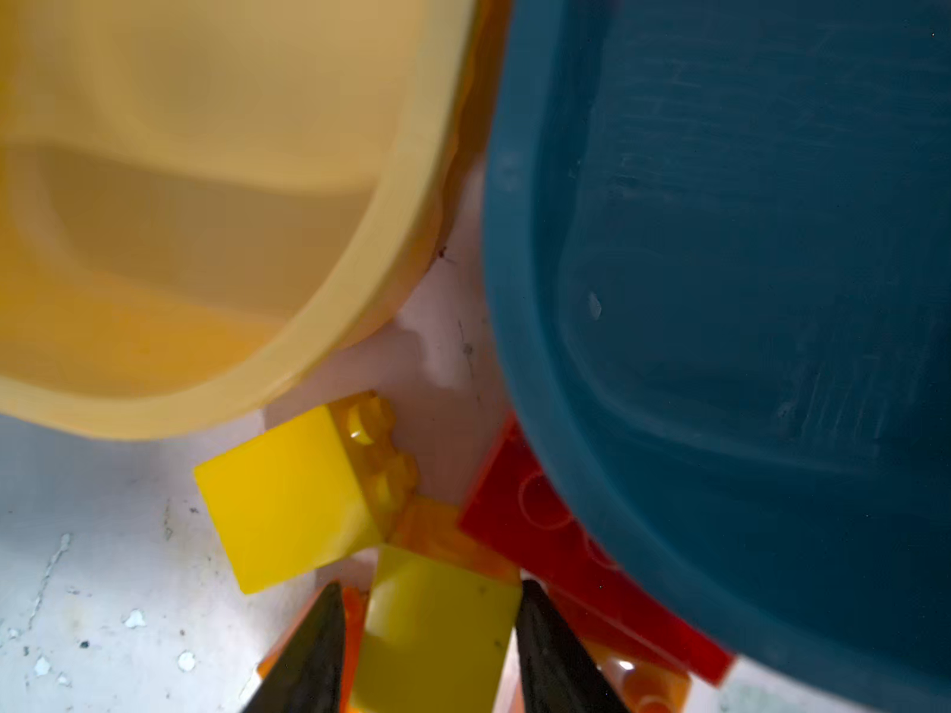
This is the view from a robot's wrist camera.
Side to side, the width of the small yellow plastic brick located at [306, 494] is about 31 millimetres.
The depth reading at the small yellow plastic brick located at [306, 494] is 92 millimetres.
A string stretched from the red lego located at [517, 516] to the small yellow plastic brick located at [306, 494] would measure 48 millimetres.
